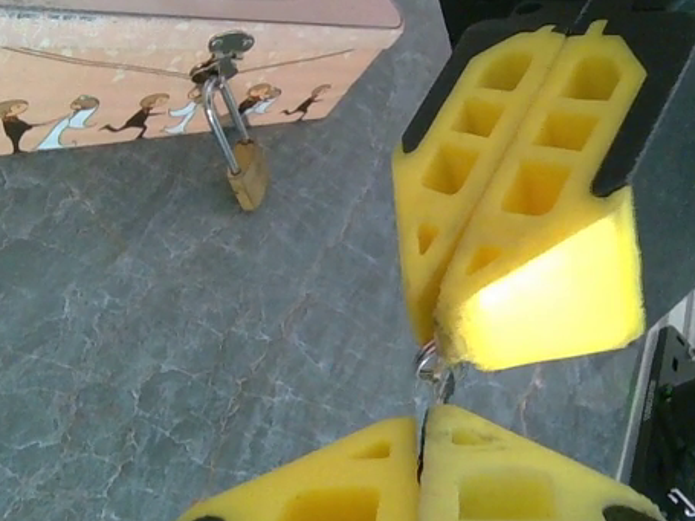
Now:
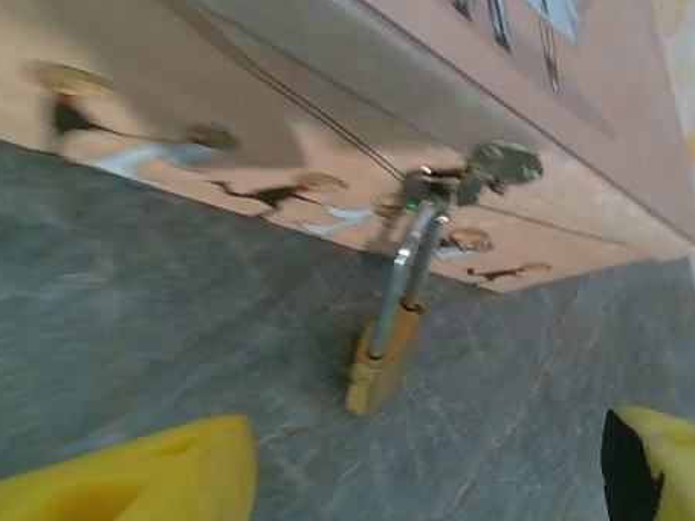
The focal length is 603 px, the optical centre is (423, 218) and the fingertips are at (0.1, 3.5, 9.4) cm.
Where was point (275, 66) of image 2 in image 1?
[89, 56]
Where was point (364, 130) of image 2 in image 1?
[152, 63]
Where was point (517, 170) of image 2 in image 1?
[239, 43]
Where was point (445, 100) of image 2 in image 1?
[172, 32]
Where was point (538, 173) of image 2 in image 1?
[251, 40]
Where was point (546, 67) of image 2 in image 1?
out of view
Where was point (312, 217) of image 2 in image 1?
[167, 123]
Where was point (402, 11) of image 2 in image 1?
[127, 4]
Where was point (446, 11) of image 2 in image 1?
out of view
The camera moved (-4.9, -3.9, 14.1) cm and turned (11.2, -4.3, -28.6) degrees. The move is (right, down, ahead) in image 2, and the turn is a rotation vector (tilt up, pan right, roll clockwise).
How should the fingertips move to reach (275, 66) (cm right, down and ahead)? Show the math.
Match in image 1: (89, 56)
Lens distortion: small
Without the rotation = (89, 56) rotated by (-11.2, 4.3, 28.6) degrees = (239, 60)
Disparity in x = 239 - 275 = -36 px
Pixels from centre = 239 - 423 = -184 px
Depth = (focal length · move right - pixels from centre · move ahead) / disparity = (603 · (-4.9) - (-184) · 14.1) / (-36) = (-2954.7 - (-2594.4)) / (-36) = -360.3 / (-36) = 10.0 cm
Right of the camera = (x - centre x) · depth / focal length = (275 - 423) · 10.0 / 603 = -2.5 cm
Down from the camera = (y - centre y) · depth / focal length = (66 - 218) · 10.0 / 603 = -2.5 cm
From the fingertips = (right, down, depth) - fingertips = (-2.5, -2.5, 10.0) - (0.1, 3.5, 9.4) = (-2.6, -6.0, 0.6) cm
Between the fingers? no
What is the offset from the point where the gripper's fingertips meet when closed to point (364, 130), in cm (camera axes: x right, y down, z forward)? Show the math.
Match in image 1: (152, 63)
Lens distortion: small
Without the rotation = (152, 63) rotated by (-11.2, 4.3, 28.6) degrees = (285, 91)
Disparity in x = 285 - 364 = -79 px
Pixels from centre = 285 - 423 = -138 px
Depth = (focal length · move right - pixels from centre · move ahead) / disparity = (603 · (-4.9) - (-138) · 14.1) / (-79) = (-2954.7 - (-1945.8)) / (-79) = -1008.9 / (-79) = 12.8 cm
Right of the camera = (x - centre x) · depth / focal length = (364 - 423) · 12.8 / 603 = -1.3 cm
Down from the camera = (y - centre y) · depth / focal length = (130 - 218) · 12.8 / 603 = -1.9 cm
From the fingertips = (right, down, depth) - fingertips = (-1.3, -1.9, 12.8) - (0.1, 3.5, 9.4) = (-1.4, -5.4, 3.4) cm
Between the fingers? no
